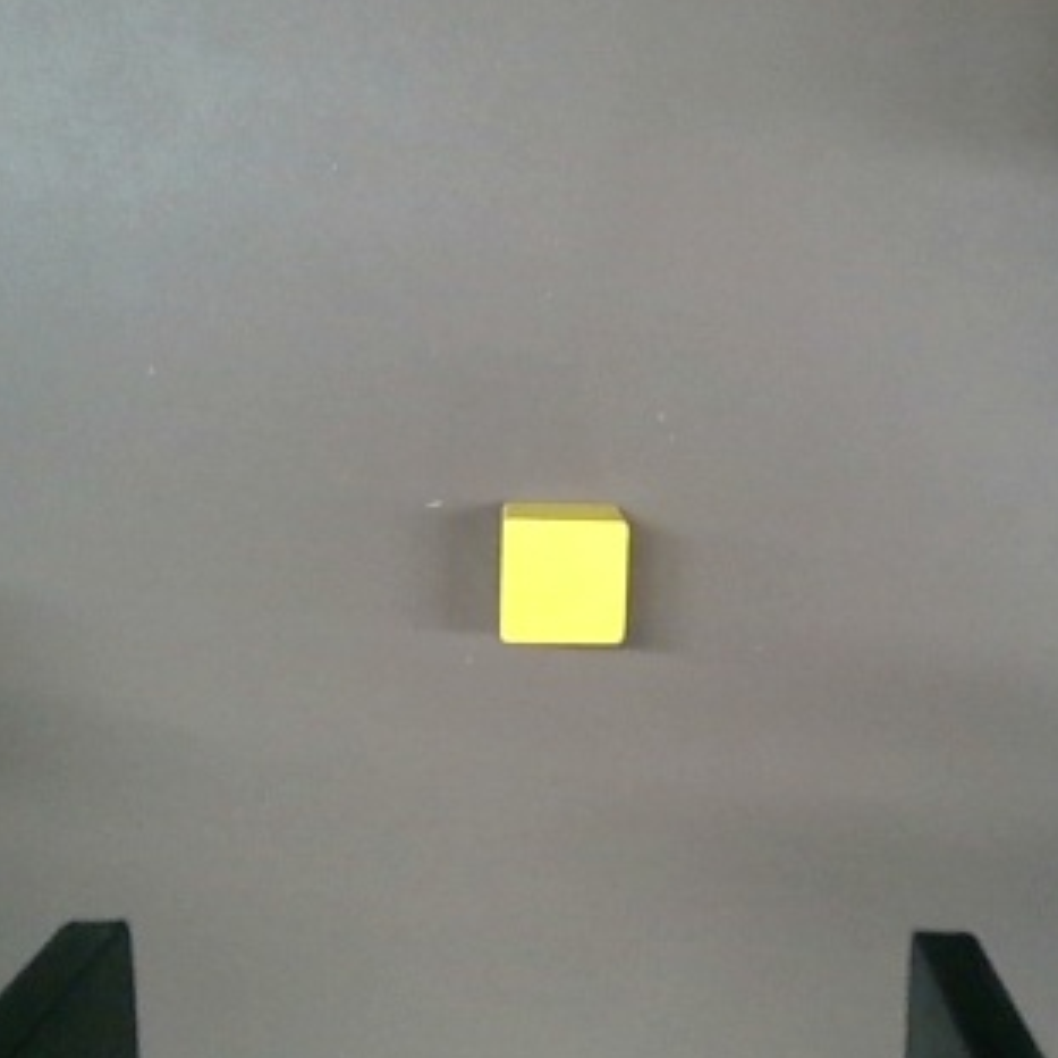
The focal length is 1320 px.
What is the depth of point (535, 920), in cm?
58.2
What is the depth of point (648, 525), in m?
0.56
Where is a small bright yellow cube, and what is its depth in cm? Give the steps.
Position in the image: (563, 549)
Edge pixels: (564, 505), (564, 644)
Span in the image = 644 − 505 = 139 px
Physical span ≈ 5.5 cm
Distance from the camera = focal length × physical span / span in the image = 1320 × 5.5 / 139 = 52.2 cm
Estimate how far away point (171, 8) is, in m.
0.54
